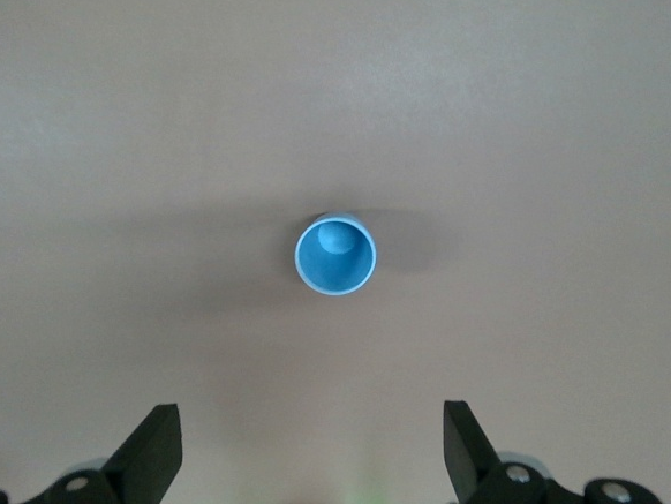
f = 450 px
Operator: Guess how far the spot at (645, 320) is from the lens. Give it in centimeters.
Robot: 55.0 cm
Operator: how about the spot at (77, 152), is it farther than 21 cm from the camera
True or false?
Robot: true
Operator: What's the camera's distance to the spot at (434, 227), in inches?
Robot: 20.9 in
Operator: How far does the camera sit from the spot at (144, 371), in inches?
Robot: 23.5 in
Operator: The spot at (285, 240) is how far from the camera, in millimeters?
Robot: 543 mm
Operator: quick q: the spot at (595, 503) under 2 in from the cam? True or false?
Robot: false
